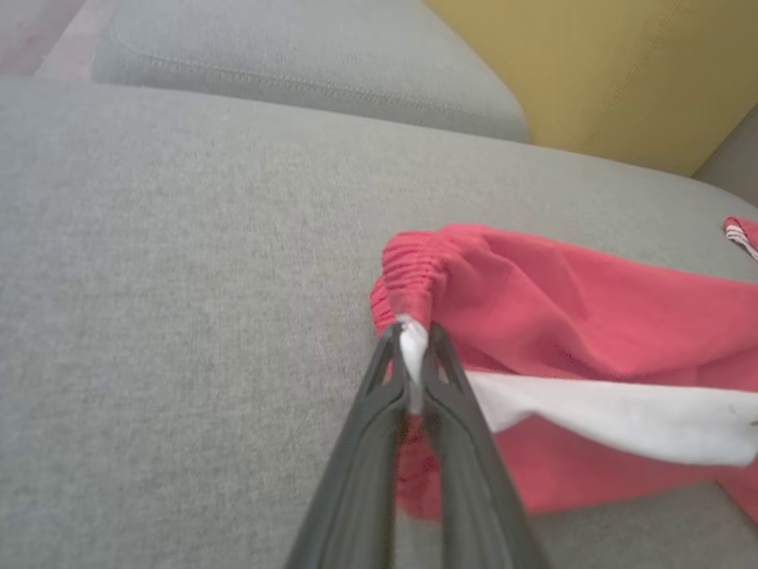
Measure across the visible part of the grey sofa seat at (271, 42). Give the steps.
Actual span ≈ 50.2 cm
Endpoints: (113, 20), (494, 74)
Span in the image = √((494 - 113)² + (74 - 20)²) = 385 px
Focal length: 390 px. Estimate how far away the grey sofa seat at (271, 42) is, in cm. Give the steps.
Depth = focal length · actual span / span in the image = 390 · 50.2 / 385 = 50.9 cm
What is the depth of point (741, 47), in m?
0.482
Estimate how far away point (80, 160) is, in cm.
18.1
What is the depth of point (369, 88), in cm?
45.2
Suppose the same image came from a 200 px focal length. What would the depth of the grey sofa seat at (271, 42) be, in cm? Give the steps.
Depth = focal length · actual span / span in the image = 200 · 50.2 / 385 = 26.1 cm
